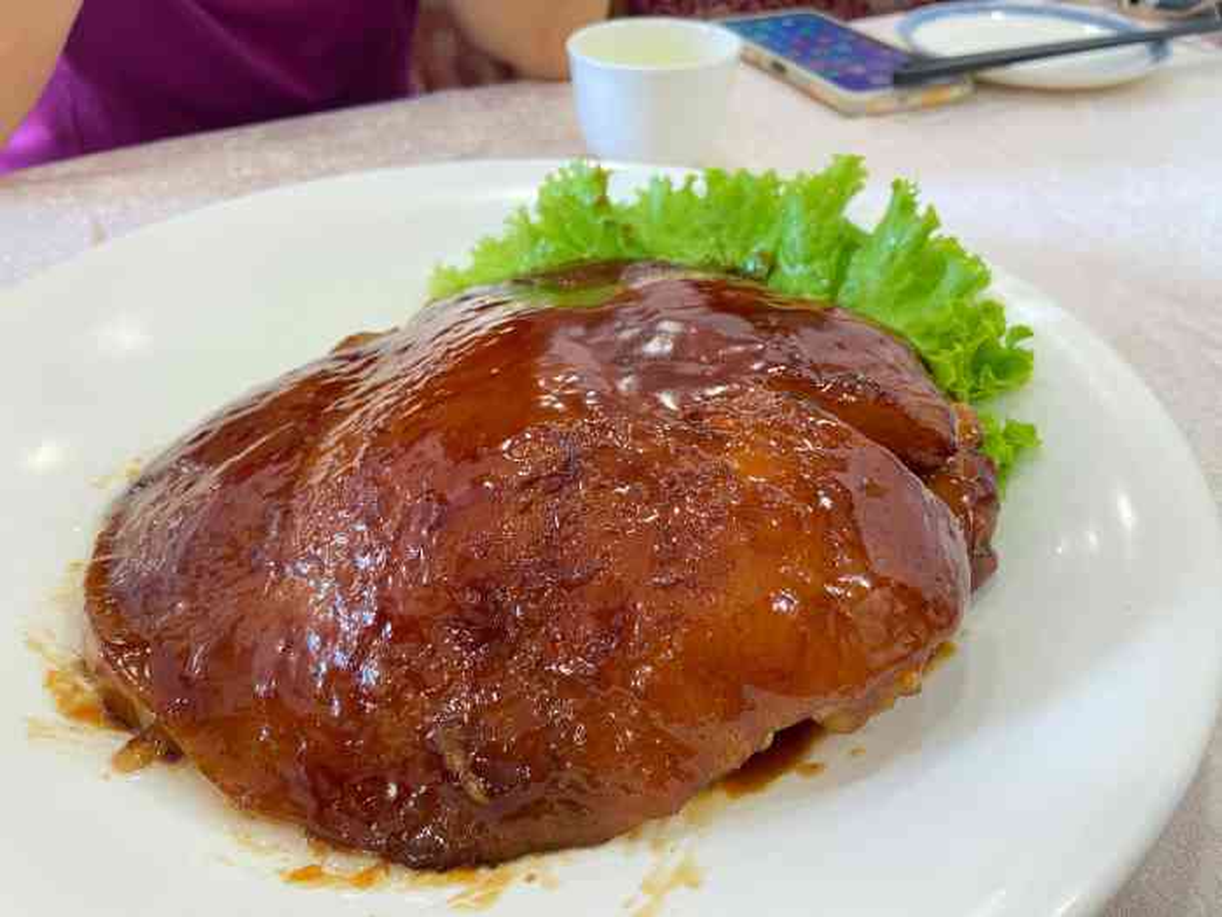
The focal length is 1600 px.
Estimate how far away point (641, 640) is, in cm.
42.1
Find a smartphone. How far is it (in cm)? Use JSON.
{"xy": [837, 63], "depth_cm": 78.9}
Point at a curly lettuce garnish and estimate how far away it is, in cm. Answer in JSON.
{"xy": [786, 261], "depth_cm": 54.7}
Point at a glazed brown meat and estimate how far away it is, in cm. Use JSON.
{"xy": [542, 558], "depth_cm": 43.0}
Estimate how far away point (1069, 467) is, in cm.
48.3
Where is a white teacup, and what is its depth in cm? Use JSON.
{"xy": [653, 88], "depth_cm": 66.1}
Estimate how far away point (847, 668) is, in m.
0.42
